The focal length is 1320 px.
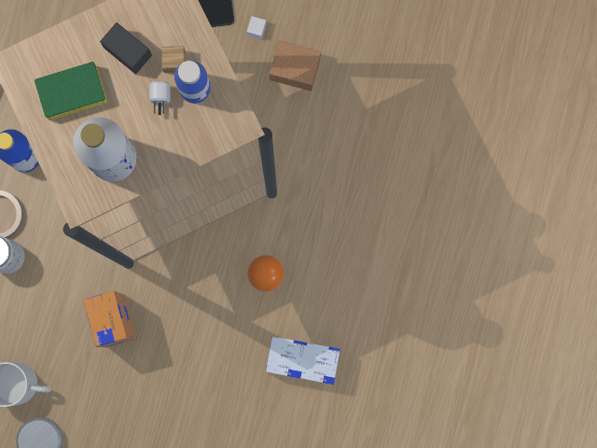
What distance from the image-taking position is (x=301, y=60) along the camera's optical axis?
8.453 ft

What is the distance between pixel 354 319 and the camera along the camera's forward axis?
8.485 feet

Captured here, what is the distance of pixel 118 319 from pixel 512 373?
0.772 m

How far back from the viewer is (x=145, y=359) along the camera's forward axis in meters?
2.576

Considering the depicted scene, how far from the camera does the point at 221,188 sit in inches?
93.48

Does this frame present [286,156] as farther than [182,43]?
Yes

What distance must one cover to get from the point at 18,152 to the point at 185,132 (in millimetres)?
644

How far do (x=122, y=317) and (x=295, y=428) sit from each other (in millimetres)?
409

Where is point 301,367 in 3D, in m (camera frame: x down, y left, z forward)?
(0.271, -0.006, 2.502)

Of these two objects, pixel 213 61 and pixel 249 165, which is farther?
pixel 249 165

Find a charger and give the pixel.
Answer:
(159, 94)

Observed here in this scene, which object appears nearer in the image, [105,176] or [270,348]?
[105,176]

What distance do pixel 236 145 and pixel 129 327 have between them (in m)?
0.690

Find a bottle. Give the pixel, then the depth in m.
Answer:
(104, 148), 1.756 m

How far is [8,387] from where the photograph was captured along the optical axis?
256.5 centimetres

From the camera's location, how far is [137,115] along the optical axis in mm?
1932

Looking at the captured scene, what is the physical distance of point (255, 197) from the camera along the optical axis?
2.599 metres

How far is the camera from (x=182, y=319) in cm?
258.5

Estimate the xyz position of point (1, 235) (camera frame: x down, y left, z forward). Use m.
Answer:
(0.023, 0.579, 2.575)
